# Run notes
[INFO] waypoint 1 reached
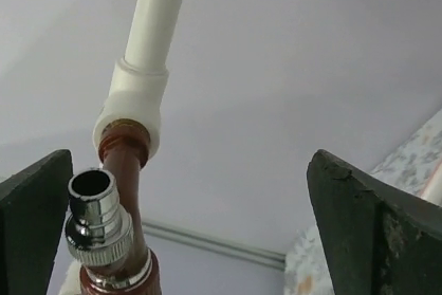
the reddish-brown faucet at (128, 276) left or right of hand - left
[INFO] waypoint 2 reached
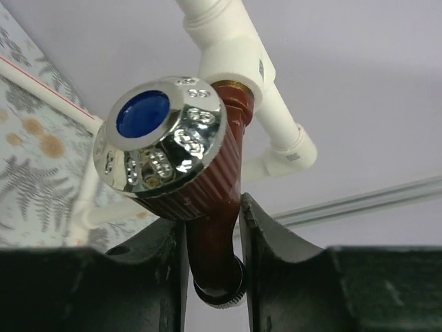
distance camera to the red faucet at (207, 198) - 87 mm
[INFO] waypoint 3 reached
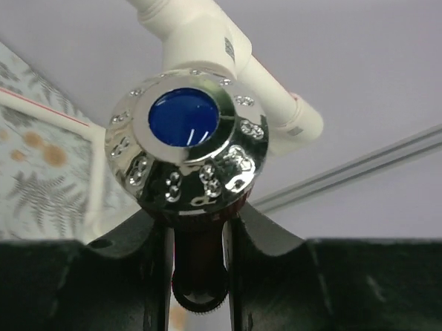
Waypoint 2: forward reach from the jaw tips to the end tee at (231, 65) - 44 mm
